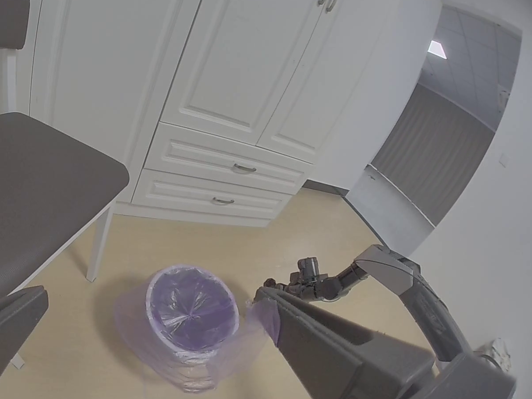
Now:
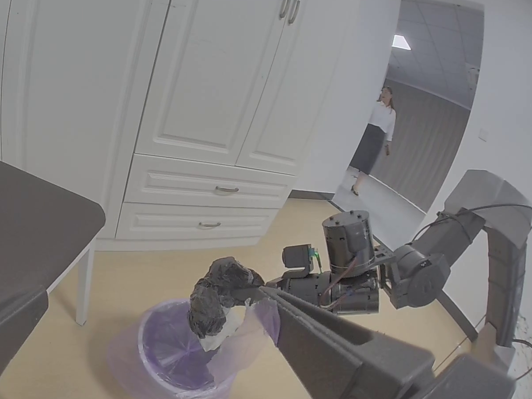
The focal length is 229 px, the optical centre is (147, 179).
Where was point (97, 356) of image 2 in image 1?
[103, 312]
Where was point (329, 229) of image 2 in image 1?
moved
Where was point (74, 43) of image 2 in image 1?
[111, 8]
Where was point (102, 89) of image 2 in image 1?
[135, 55]
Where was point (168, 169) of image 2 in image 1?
[190, 140]
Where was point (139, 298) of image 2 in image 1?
[148, 262]
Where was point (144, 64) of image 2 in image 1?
[179, 34]
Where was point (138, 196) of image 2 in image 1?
[158, 164]
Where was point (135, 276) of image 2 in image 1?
[146, 242]
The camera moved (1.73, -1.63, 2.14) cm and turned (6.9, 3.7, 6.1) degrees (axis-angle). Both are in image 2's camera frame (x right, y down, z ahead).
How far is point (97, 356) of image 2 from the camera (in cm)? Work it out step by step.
Match in image 1: (103, 312)
Lens distortion: too large to triangulate
Depth ≈ 53.4 cm
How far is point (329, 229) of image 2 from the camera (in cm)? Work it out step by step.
Match in image 1: it moved, so can't triangulate
Depth ≈ 21.7 cm
